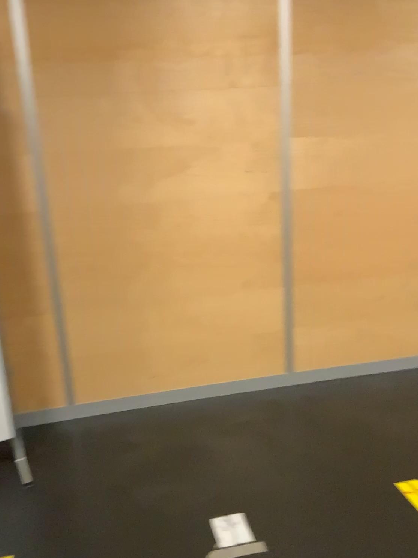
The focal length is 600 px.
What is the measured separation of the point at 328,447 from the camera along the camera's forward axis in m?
2.66

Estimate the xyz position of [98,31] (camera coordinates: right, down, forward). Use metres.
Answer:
(-0.48, -1.08, 2.64)

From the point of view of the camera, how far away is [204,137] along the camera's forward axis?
2.85 meters

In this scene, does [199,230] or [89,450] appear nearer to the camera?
[89,450]

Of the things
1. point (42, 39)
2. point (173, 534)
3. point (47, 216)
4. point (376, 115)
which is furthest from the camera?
point (376, 115)

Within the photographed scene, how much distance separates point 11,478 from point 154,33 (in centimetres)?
204

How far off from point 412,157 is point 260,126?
2.66 feet

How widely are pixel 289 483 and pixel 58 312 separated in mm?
1358

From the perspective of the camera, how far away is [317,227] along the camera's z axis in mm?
3098

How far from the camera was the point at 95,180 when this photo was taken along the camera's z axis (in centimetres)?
281

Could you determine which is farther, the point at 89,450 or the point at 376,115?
the point at 376,115

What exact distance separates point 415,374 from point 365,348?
12.2 inches

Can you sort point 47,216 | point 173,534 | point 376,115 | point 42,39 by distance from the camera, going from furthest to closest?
point 376,115
point 47,216
point 42,39
point 173,534

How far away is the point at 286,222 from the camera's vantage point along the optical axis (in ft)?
9.99

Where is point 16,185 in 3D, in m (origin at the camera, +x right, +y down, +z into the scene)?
(-0.80, -0.39, 2.52)

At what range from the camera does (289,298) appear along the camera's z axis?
3155 mm

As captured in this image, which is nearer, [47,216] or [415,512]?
[415,512]

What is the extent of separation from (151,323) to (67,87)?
118 cm

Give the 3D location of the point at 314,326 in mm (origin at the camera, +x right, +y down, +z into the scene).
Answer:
(575, 258, 3252)

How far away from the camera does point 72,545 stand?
83.9 inches

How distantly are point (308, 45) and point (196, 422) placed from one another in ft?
6.22

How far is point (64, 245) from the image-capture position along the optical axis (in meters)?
2.86

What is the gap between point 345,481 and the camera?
2.41m
